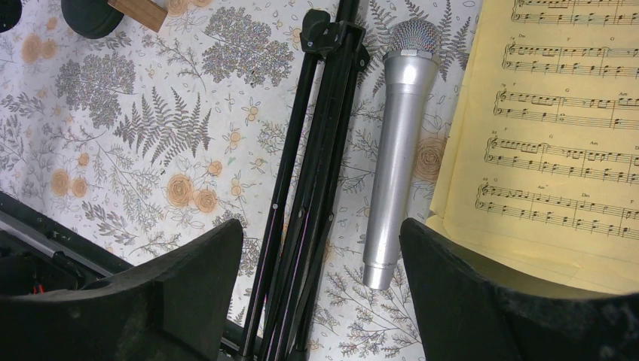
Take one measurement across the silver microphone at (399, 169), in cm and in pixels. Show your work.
Real size: about 22.7 cm
Opposite edges: (388, 287), (415, 21)
Size in the image = sqrt((415 - 388)^2 + (287 - 21)^2) = 267 px
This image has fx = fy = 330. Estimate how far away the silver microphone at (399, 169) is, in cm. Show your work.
Depth = focal length * real size / size in the image = 330 * 22.7 / 267 = 28.1 cm
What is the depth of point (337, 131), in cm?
30.8
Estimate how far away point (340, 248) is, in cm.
32.4
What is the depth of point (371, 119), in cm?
32.0
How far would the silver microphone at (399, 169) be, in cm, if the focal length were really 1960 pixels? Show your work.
Depth = focal length * real size / size in the image = 1960 * 22.7 / 267 = 166.6 cm
